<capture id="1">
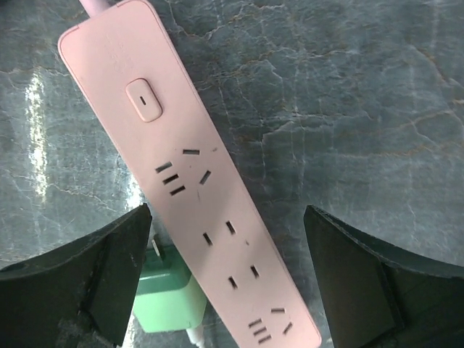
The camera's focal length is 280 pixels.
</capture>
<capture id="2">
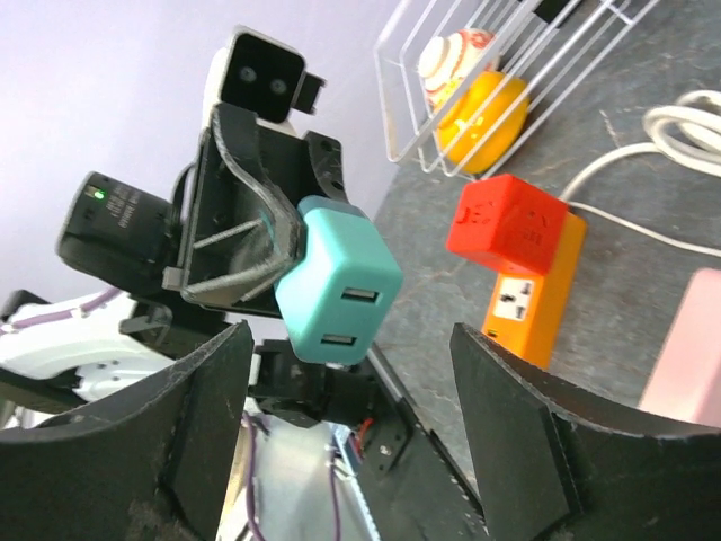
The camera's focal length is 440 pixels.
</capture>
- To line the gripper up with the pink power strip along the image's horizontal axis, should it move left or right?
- Right
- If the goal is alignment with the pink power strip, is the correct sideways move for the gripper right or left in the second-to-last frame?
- Left
